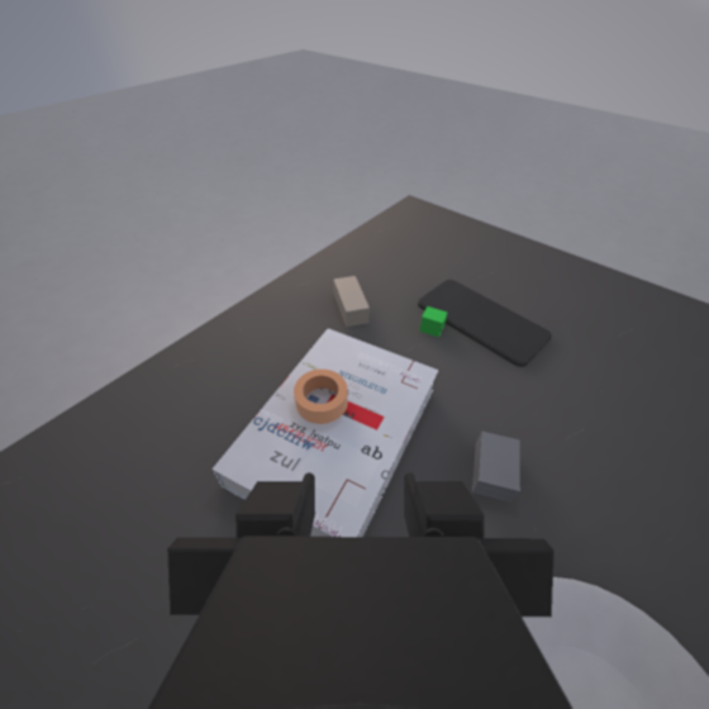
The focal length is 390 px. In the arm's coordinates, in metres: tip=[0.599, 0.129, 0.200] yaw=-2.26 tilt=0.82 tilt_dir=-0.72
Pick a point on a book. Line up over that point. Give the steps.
Book: pixel (339, 443)
Spot straight below the gripper: (352, 607)
Offset right in the image ≈ -0.013 m
Offset up in the image ≈ 0.113 m
Image right, in the arm's axes = (cos(yaw), sin(yaw)) = (cos(-2.26), sin(-2.26)) = (-0.636, -0.772)
Image up, in the arm's axes = (-sin(yaw), cos(yaw)) = (0.772, -0.636)
Move = offset right · image right + offset up · image up = -0.013 · (-0.636, -0.772) + 0.113 · (0.772, -0.636) = (0.096, -0.062) m
New position = tip + move = (0.599, 0.129) + (0.096, -0.062) = (0.695, 0.067) m
Distance to move = √(0.096² + (-0.062)²) = 0.114 m
Lined up before the move (within 0.02 m)? 0.114 ≥ 0.02, so no
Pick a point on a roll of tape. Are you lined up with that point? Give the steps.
Roll of tape: pixel (320, 382)
Spot straight below the gripper: (352, 607)
Offset right in the image ≈ -0.032 m
Offset up in the image ≈ 0.172 m
Image right, in the arm's axes = (cos(yaw), sin(yaw)) = (cos(-2.26), sin(-2.26)) = (-0.636, -0.772)
Image up, in the arm's axes = (-sin(yaw), cos(yaw)) = (0.772, -0.636)
Move = offset right · image right + offset up · image up = -0.032 · (-0.636, -0.772) + 0.172 · (0.772, -0.636) = (0.153, -0.085) m
New position = tip + move = (0.599, 0.129) + (0.153, -0.085) = (0.752, 0.044) m
Distance to move = √(0.153² + (-0.085)²) = 0.175 m
Lined up (within 0.02 m)? 0.175 ≥ 0.02, so no
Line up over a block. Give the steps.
Block: pixel (496, 467)
Spot straight below the gripper: (352, 607)
Offset right in the image ≈ 0.120 m
Offset up in the image ≈ 0.098 m
Image right, in the arm's axes = (cos(yaw), sin(yaw)) = (cos(-2.26), sin(-2.26)) = (-0.636, -0.772)
Image up, in the arm's axes = (-sin(yaw), cos(yaw)) = (0.772, -0.636)
Move = offset right · image right + offset up · image up = 0.120 · (-0.636, -0.772) + 0.098 · (0.772, -0.636) = (-0.001, -0.155) m
New position = tip + move = (0.599, 0.129) + (-0.001, -0.155) = (0.598, -0.026) m
Distance to move = √((-0.001)² + (-0.155)²) = 0.155 m
Lined up before the move (within 0.02 m)? 0.155 ≥ 0.02, so no
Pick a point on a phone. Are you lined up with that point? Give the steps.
Phone: pixel (488, 322)
Spot straight below the gripper: (352, 607)
Offset right in the image ≈ 0.162 m
Offset up in the image ≈ 0.296 m
Image right, in the arm's axes = (cos(yaw), sin(yaw)) = (cos(-2.26), sin(-2.26)) = (-0.636, -0.772)
Image up, in the arm's axes = (-sin(yaw), cos(yaw)) = (0.772, -0.636)
Move = offset right · image right + offset up · image up = 0.162 · (-0.636, -0.772) + 0.296 · (0.772, -0.636) = (0.125, -0.313) m
New position = tip + move = (0.599, 0.129) + (0.125, -0.313) = (0.724, -0.184) m
Distance to move = √(0.125² + (-0.313)²) = 0.337 m
Lined up (within 0.02 m)? 0.337 ≥ 0.02, so no
